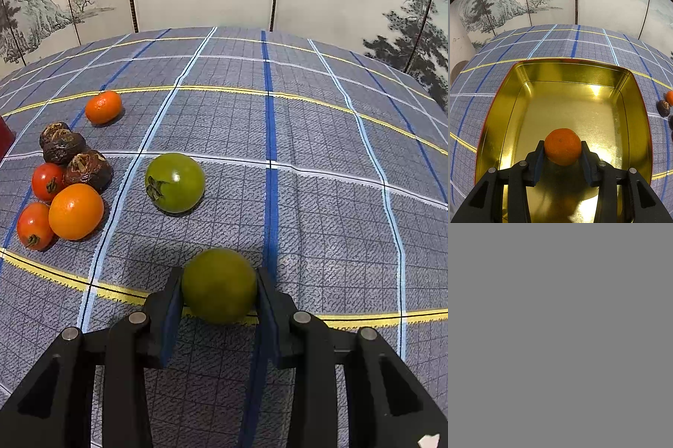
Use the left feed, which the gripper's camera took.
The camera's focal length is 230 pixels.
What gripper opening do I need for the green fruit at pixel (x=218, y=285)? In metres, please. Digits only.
0.034
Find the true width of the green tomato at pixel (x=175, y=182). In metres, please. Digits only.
0.035
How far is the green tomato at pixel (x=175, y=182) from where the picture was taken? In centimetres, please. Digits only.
12.4
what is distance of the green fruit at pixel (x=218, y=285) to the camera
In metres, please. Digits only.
0.094
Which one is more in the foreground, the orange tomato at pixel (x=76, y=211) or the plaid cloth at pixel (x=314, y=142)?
orange tomato
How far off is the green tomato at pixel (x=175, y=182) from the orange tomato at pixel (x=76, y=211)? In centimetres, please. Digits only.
6.3
